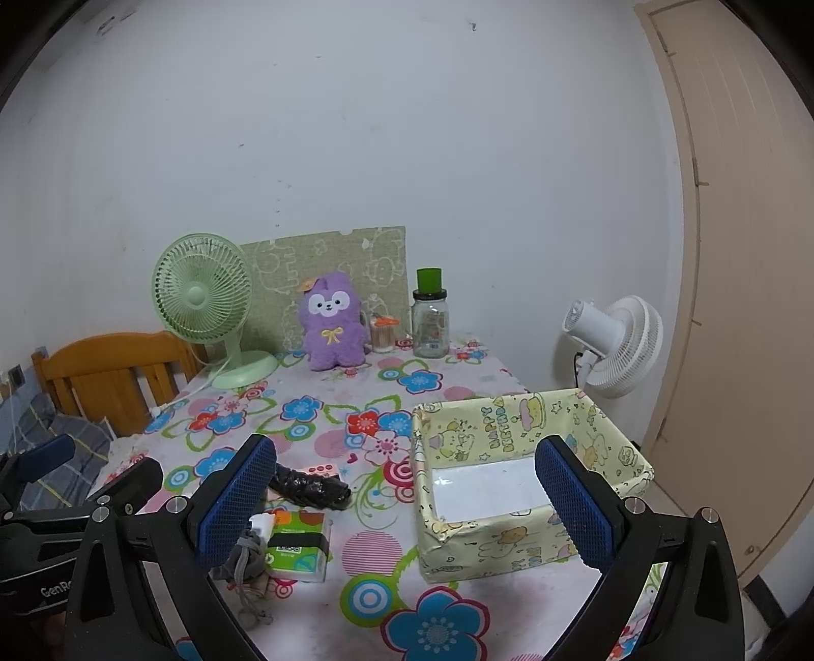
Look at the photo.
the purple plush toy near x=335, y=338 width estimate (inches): 5.0
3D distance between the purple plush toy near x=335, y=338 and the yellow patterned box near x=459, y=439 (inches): 15.3
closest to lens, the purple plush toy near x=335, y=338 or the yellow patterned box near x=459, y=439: yellow patterned box
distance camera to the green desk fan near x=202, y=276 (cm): 46.6
